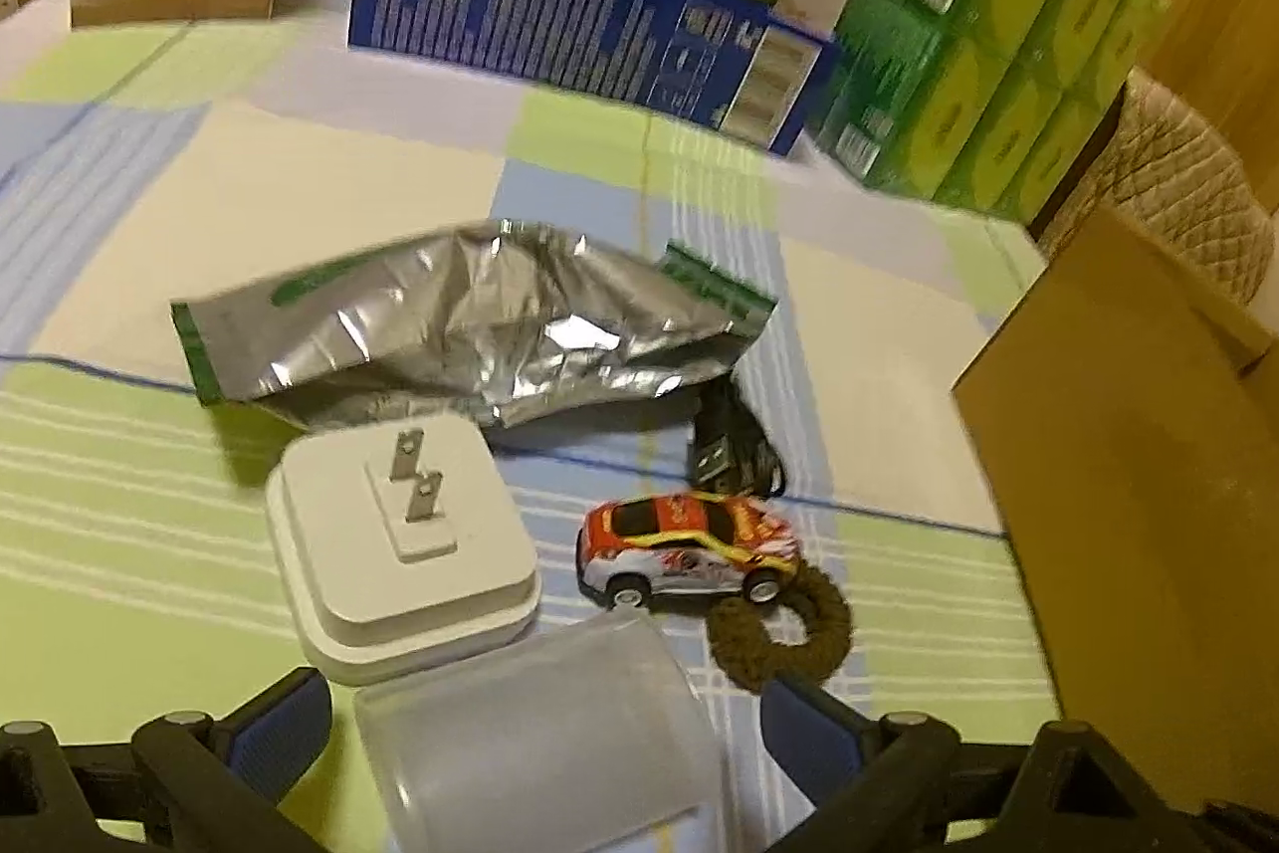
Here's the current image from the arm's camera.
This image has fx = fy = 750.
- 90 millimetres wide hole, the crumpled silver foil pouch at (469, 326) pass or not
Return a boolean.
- true
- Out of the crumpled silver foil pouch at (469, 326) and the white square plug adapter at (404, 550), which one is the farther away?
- the crumpled silver foil pouch
